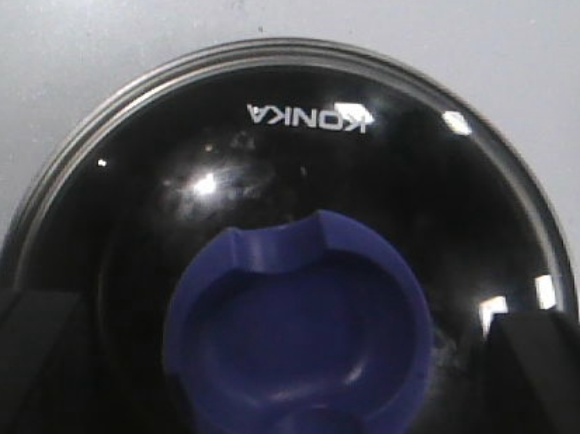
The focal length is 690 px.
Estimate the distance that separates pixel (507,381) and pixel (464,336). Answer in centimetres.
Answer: around 10.4 centimetres
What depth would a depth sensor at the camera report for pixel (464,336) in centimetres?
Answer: around 20.0 centimetres
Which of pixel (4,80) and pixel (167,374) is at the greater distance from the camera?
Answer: pixel (4,80)
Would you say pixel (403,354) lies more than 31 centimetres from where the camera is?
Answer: nope
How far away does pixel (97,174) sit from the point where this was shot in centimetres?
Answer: around 20.5 centimetres
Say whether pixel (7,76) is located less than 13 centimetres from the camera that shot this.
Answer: nope
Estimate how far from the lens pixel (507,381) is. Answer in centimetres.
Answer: around 9.9 centimetres
